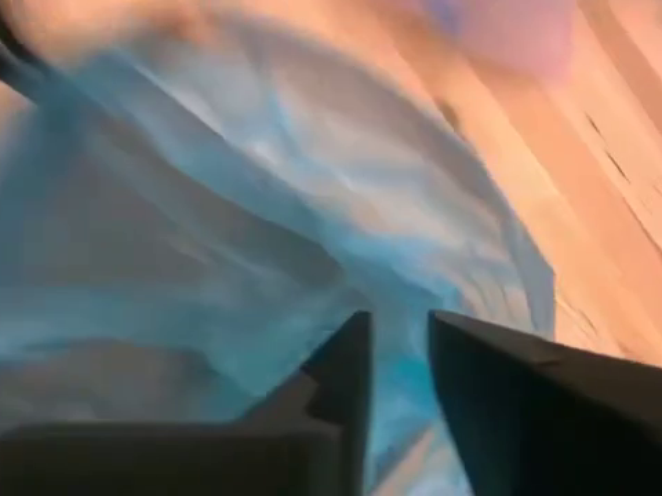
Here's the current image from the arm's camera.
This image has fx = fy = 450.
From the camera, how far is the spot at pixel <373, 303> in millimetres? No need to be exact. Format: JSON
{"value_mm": 352}

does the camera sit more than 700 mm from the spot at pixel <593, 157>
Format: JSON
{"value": false}

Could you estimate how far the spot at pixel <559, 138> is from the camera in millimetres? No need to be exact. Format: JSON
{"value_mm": 377}

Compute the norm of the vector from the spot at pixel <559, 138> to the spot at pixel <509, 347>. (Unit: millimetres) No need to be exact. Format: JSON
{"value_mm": 360}

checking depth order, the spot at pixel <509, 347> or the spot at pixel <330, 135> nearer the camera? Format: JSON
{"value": "spot at pixel <509, 347>"}

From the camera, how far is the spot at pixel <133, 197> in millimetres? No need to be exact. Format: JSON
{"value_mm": 360}

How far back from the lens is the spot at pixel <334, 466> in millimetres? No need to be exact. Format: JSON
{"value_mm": 66}

